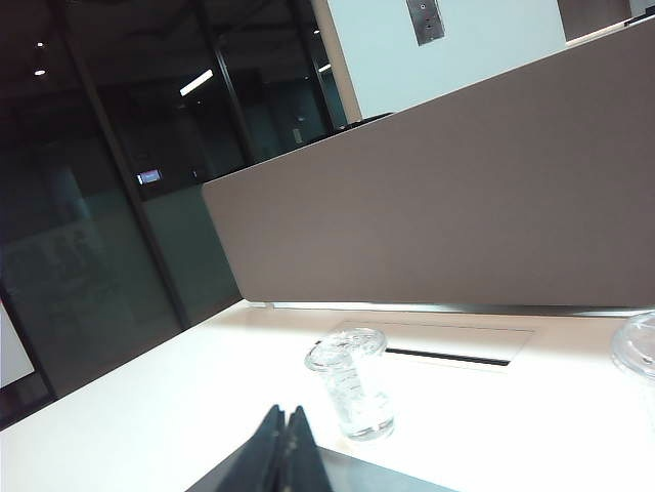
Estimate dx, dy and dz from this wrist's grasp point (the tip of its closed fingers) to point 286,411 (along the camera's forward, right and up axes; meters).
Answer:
(0.553, -0.057, -0.195)

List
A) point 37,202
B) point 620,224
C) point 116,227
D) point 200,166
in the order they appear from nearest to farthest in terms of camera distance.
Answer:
1. point 620,224
2. point 37,202
3. point 116,227
4. point 200,166

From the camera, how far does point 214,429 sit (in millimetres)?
666

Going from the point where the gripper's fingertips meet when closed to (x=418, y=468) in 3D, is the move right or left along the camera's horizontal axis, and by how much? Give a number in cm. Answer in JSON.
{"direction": "right", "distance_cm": 9.2}

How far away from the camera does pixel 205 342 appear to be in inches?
42.22

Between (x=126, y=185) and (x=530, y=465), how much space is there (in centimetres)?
348.2

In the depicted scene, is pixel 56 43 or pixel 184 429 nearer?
pixel 184 429

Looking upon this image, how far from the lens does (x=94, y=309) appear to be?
3229 mm

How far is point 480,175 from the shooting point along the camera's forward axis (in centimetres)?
65.0

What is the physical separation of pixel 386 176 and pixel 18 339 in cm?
255.7

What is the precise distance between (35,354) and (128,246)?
1.002 meters

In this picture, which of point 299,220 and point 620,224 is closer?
point 620,224

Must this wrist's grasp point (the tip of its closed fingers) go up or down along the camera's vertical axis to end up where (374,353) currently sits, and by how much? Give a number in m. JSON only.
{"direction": "down", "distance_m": 0.080}

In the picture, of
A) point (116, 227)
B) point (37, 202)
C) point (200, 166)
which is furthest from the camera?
point (200, 166)

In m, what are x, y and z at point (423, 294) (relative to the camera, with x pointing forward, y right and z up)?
(0.807, 0.156, -0.087)

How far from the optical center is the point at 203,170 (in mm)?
3777

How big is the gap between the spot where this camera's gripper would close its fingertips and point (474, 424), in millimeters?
456

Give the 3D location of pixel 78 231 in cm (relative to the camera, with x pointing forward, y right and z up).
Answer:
(321.7, -175.4, 9.2)

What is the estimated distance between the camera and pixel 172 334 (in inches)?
139.40

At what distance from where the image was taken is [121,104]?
11.301 feet

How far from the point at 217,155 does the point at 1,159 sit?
1471mm

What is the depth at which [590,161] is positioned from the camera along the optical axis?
55.2cm

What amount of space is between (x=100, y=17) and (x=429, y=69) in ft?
8.331

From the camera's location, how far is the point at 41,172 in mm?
3115

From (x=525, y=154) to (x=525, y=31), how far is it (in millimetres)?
1915

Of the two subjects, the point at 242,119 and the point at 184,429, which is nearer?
the point at 184,429

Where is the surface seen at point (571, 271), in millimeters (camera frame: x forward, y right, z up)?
(619, 315, -35)
